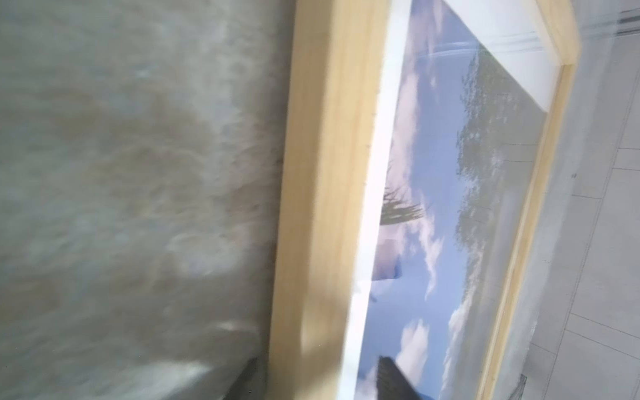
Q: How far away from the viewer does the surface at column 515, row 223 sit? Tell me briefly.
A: Roughly 28.4 cm.
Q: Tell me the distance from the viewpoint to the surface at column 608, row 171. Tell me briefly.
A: 58.2 cm, roughly.
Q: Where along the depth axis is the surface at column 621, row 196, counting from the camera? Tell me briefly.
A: It's about 56.7 cm away.
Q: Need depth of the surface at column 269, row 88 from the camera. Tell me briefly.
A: Roughly 7.9 cm.
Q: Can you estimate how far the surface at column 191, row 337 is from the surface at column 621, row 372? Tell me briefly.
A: Close to 85.7 cm.
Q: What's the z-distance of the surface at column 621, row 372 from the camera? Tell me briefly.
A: About 55.0 cm.
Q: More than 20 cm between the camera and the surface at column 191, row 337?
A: no
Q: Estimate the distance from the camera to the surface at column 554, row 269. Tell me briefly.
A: Its depth is about 62.7 cm.
